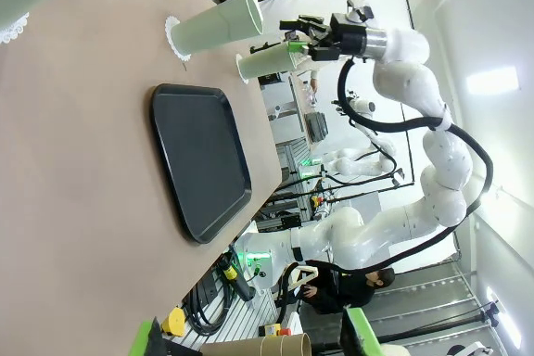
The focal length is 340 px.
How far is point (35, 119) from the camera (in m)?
0.258
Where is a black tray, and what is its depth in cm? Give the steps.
Location: (201, 160)
Endpoints: (182, 85), (223, 228)
Size in the image = √((223 − 182)² + (228 − 85)²) = 149 px
Physical size ≈ 26.8 cm
Depth = focal length × physical size / size in the image = 340 × 26.8 / 149 = 61.2 cm
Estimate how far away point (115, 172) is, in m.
0.367
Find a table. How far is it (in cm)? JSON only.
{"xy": [58, 235], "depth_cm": 26.9}
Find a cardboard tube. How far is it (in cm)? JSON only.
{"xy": [253, 353], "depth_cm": 65.4}
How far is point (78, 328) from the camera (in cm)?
26.5
